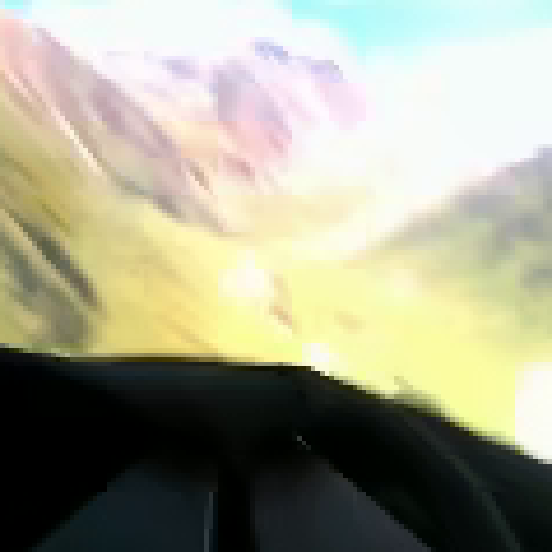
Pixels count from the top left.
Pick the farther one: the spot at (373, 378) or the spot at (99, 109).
spot at (99, 109)
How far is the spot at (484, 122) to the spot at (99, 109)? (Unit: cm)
30.5
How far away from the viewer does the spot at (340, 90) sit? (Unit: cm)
81.0
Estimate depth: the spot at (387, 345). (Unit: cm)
70.9
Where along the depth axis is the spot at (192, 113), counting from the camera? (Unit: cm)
83.2
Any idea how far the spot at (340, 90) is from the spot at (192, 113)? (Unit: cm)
11.7
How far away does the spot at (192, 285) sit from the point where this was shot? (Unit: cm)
76.3
